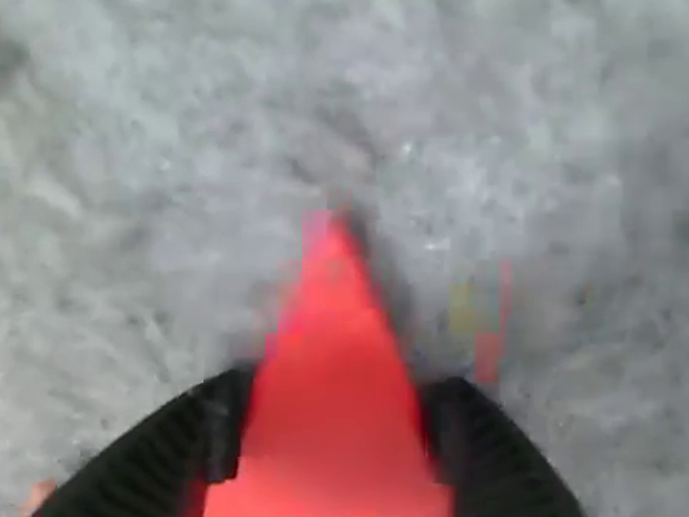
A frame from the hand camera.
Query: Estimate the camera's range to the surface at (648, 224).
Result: approximately 10.0 cm
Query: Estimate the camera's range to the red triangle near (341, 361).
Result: approximately 10.8 cm
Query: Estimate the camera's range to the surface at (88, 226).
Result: approximately 10.1 cm
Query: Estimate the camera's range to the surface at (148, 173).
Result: approximately 9.7 cm
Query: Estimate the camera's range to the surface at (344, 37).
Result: approximately 9.0 cm
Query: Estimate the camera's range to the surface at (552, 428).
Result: approximately 11.5 cm
